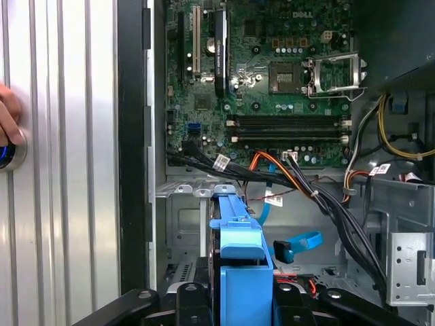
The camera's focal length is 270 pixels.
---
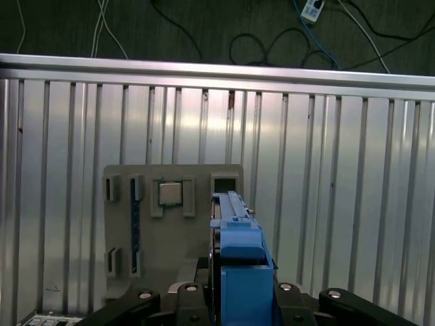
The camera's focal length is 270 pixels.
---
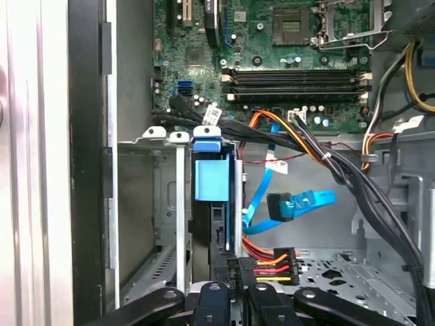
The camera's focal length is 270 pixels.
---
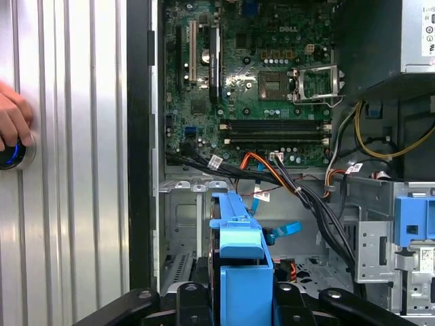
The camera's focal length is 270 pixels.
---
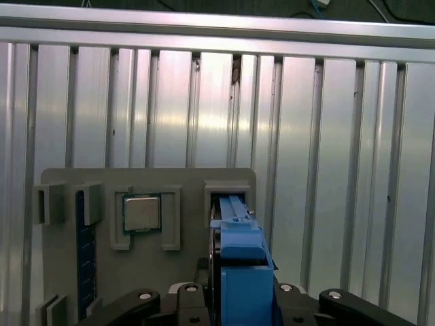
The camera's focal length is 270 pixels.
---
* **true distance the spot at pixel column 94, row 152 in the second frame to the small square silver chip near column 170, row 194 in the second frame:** 13.5 centimeters
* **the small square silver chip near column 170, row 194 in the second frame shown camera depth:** 39.1 centimeters
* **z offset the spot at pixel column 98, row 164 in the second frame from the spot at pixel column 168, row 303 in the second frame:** 30.2 centimeters
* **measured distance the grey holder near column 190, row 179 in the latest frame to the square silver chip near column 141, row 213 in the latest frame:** 5.5 centimeters
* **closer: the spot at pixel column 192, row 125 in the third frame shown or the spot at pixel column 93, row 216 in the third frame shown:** The spot at pixel column 93, row 216 in the third frame shown
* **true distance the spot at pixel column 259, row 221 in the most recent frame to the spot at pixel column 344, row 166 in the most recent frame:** 9.9 centimeters
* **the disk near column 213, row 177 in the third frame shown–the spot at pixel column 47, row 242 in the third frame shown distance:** 29.9 centimeters
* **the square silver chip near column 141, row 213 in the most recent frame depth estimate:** 24.9 centimeters
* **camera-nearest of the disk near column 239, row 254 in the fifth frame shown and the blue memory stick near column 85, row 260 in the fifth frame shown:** The disk
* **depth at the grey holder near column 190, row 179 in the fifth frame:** 25.5 centimeters
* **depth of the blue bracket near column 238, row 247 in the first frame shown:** 10.9 centimeters
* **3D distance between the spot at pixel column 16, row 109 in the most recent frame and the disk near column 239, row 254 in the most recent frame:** 27.5 centimeters
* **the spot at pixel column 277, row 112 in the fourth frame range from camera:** 39.2 centimeters
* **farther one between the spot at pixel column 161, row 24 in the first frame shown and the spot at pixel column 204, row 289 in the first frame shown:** The spot at pixel column 161, row 24 in the first frame shown
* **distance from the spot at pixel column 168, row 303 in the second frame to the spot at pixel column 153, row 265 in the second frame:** 31.8 centimeters
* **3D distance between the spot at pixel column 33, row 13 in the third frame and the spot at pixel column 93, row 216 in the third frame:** 33.2 centimeters
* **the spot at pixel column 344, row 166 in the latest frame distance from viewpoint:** 26.4 centimeters
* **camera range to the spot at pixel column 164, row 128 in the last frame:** 26.5 centimeters
